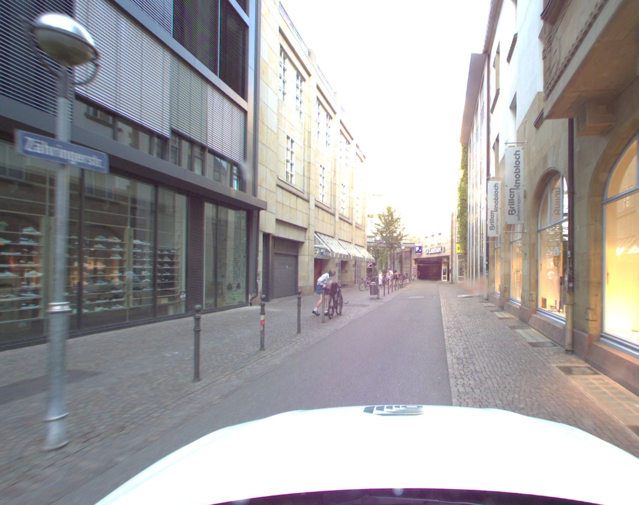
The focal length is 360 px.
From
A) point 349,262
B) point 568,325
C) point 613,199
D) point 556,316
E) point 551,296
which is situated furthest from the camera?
point 349,262

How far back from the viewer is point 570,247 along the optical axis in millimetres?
5667

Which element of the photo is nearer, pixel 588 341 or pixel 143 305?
pixel 588 341

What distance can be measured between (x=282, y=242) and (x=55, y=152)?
16274 mm

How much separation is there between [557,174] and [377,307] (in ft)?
32.2

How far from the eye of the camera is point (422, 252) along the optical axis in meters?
49.3

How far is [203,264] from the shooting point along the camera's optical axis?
12.6 m

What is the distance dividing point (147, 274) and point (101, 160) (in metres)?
7.28

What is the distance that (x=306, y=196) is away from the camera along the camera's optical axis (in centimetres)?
2163

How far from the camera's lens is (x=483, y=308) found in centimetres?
1314

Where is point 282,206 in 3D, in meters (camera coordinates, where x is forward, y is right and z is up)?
(18.48, -1.67, 2.19)

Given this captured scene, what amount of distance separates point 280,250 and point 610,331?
16027mm

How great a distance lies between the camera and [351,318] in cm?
1192

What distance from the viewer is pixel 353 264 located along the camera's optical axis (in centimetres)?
3172

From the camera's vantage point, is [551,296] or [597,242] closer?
[597,242]

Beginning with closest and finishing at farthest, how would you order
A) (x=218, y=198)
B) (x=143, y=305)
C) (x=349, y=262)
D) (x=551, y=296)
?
(x=551, y=296) < (x=143, y=305) < (x=218, y=198) < (x=349, y=262)

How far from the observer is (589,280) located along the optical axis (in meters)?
5.13

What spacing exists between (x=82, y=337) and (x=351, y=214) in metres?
24.9

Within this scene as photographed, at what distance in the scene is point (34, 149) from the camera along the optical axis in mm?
3492

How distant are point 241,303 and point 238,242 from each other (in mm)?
2393

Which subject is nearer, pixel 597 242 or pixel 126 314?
pixel 597 242

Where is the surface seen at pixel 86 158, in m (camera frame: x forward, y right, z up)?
(3.88, -2.10, 0.85)

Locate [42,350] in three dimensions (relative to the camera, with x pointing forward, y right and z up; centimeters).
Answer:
(754, -487, -177)
